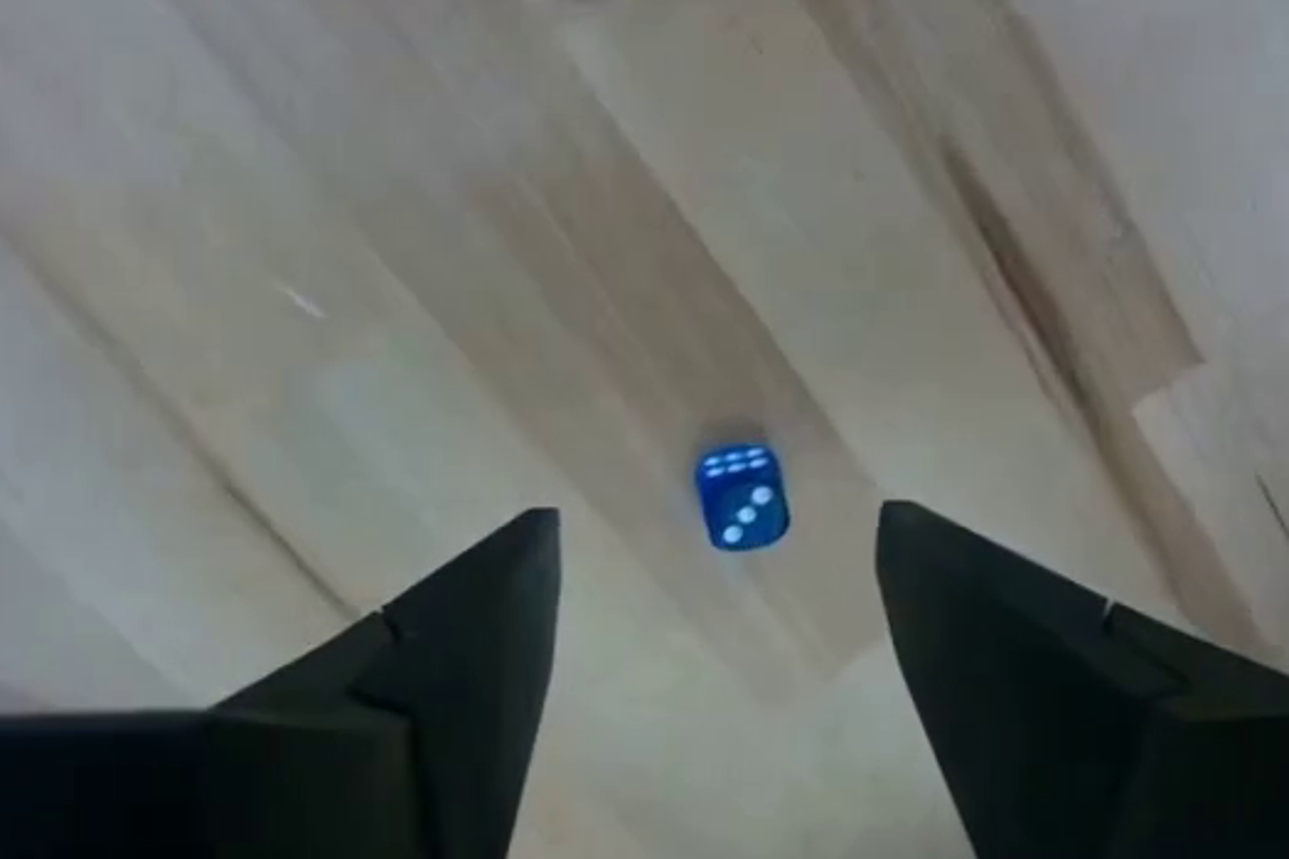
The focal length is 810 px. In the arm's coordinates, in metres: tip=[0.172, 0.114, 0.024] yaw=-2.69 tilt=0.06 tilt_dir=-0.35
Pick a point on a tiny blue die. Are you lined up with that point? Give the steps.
Tiny blue die: at (736, 498)
Where the gripper would land: (731, 489)
Offset right in the image ~ 0.000 m
Offset up in the image ~ -0.001 m
Image right, in the arm's axes = (cos(yaw), sin(yaw)) = (cos(-2.69), sin(-2.69)) = (-0.900, -0.436)
Image up, in the arm's axes = (-sin(yaw), cos(yaw)) = (0.436, -0.900)
Move = offset right * image right + offset up * image up = 0.000 * (-0.900, -0.436) + (-0.001) * (0.436, -0.900) = (0.000, 0.001) m
Target = tip + move = (0.172, 0.114) + (0.000, 0.001) = (0.172, 0.115) m
Distance to move = sqrt(0.000**2 + 0.001**2) = 0.001 m
Lined up (within 0.02 m)? 0.001 < 0.02, so yes
